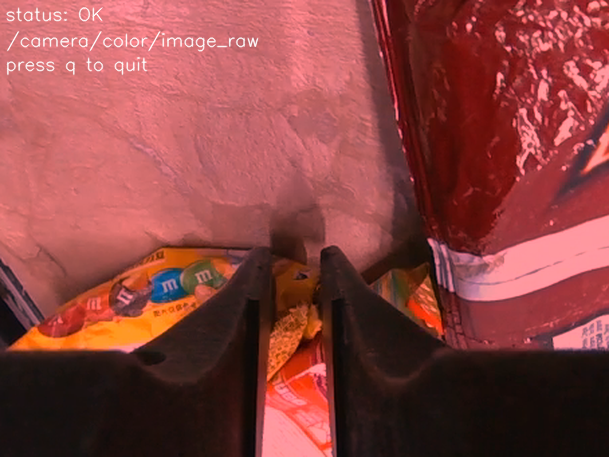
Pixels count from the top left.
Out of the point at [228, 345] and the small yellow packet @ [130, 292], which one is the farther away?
The small yellow packet @ [130, 292]
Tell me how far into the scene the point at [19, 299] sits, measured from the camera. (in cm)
19.0 cm
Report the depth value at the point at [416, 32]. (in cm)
9.2 cm
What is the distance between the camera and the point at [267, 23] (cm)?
10.8 cm
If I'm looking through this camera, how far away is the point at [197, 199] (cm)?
14.7 cm
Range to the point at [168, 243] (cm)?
16.2 cm
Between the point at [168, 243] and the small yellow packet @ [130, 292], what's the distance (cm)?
1.8 cm
